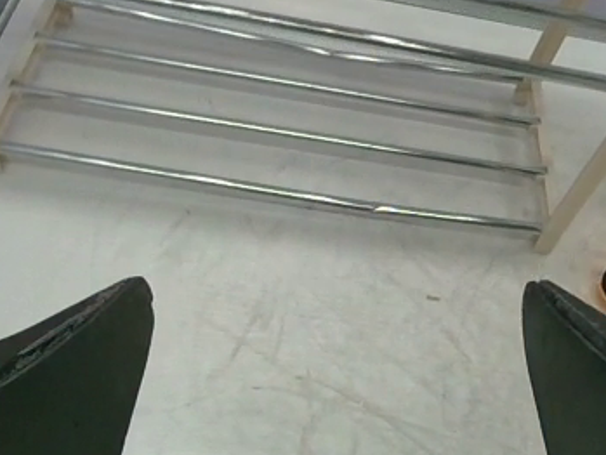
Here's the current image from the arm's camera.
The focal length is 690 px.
Tell me whether the spot at (461,146) is closer to the camera than the spot at (480,301). Answer: no
Any idea how far the spot at (374,448) is from the spot at (488,143)? Answer: 306 mm
how about the spot at (488,143), is it farther than 300 mm from the camera Answer: yes
